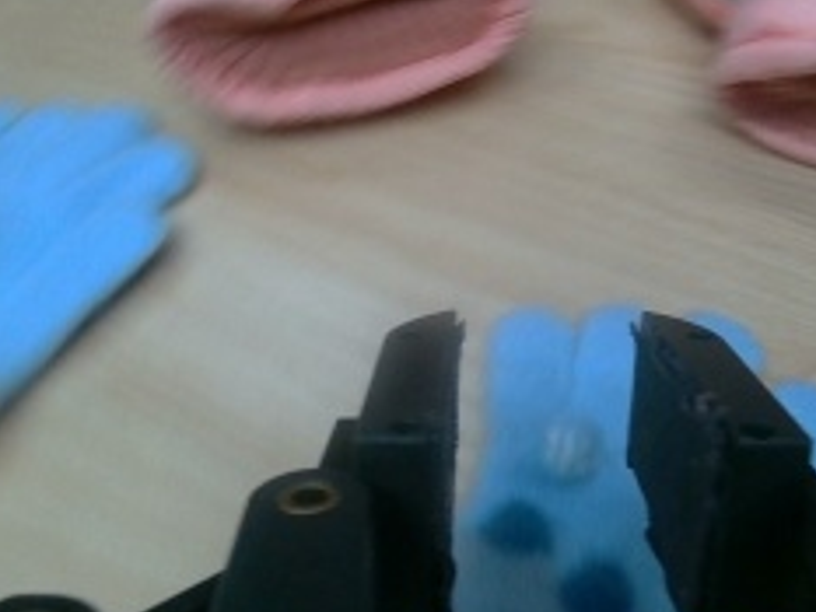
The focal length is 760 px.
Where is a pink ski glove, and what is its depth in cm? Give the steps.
Pixel: (320, 22)
Edges: (152, 26), (523, 26)
Span in the image = 523 - 152 = 371 px
Actual span ≈ 9.6 cm
Depth = focal length · actual span / span in the image = 760 · 9.6 / 371 = 19.7 cm
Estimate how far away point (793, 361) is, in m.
0.169
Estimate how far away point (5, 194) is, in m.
0.194
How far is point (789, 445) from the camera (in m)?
0.071
